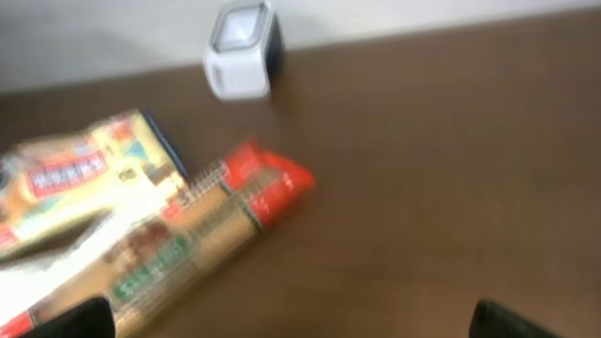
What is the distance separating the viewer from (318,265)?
29.0cm

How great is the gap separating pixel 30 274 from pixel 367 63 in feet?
1.492

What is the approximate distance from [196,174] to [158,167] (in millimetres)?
41

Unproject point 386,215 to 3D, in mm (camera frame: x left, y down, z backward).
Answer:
(-72, 39, -312)

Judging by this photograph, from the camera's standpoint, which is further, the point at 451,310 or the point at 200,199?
the point at 200,199

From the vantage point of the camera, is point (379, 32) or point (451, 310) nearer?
point (451, 310)

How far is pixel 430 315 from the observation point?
0.793 ft

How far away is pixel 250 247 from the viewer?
32.0 cm

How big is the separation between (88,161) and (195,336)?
0.260 metres

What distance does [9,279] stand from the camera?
327 mm

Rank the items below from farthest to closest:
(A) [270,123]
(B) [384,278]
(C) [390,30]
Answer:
(C) [390,30], (A) [270,123], (B) [384,278]

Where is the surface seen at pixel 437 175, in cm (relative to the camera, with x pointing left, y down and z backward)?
(-12.2, 0.6, -33.1)

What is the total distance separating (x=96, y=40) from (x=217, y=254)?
23.05 inches

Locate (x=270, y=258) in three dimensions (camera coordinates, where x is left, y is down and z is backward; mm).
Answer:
(25, 75, -306)

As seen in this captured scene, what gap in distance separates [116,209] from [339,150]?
238 millimetres

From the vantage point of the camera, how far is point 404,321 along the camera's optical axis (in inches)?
9.54

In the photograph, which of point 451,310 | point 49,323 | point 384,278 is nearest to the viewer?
point 49,323

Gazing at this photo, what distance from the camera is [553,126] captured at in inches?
13.50

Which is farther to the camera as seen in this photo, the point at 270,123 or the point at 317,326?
the point at 270,123

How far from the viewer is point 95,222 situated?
38.5 centimetres

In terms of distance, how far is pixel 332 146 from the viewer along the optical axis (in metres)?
0.396

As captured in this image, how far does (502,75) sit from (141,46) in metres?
0.592

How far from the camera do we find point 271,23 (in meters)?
0.514
